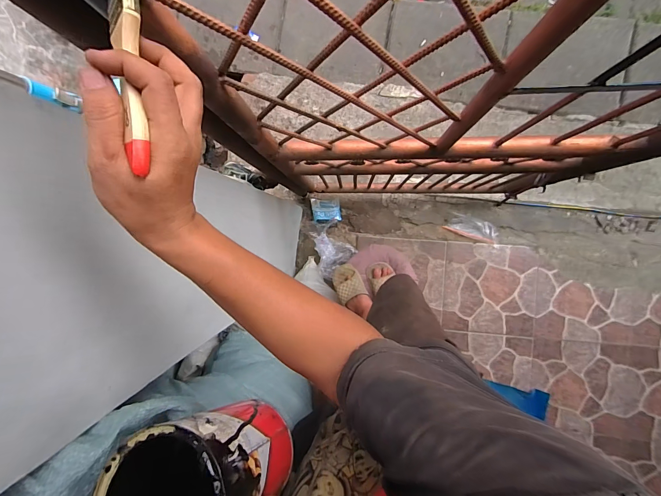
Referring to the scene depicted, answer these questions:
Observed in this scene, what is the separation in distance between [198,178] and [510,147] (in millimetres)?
665

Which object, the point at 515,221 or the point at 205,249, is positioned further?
the point at 515,221

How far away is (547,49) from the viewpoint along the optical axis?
13.29 inches

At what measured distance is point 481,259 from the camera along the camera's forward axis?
143.2cm

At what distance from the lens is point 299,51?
184.2 centimetres

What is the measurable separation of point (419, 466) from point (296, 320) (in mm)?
141

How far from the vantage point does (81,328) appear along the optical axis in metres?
0.34

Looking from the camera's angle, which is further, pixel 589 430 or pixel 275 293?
pixel 589 430

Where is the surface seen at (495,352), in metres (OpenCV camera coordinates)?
(0.755, 0.481, 1.468)

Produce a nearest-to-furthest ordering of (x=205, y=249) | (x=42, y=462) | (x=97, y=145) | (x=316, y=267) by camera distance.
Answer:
(x=97, y=145)
(x=205, y=249)
(x=42, y=462)
(x=316, y=267)

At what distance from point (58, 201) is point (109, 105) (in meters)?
0.17

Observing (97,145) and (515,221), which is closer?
(97,145)

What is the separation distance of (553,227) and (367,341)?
1.55 metres

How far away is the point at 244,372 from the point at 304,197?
1.03m

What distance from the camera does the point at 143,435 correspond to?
0.23 meters

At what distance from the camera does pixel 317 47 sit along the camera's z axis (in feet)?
5.90

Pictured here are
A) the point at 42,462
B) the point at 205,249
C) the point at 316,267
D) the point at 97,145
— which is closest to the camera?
the point at 97,145

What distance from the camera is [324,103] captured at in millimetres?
1674

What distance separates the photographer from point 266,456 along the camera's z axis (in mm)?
273

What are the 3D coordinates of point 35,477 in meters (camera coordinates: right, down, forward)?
(-0.288, 0.224, 0.312)

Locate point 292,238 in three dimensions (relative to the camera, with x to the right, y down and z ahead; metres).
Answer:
(-0.165, -0.041, 1.390)

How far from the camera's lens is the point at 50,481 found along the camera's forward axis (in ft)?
1.03

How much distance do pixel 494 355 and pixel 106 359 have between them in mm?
1535
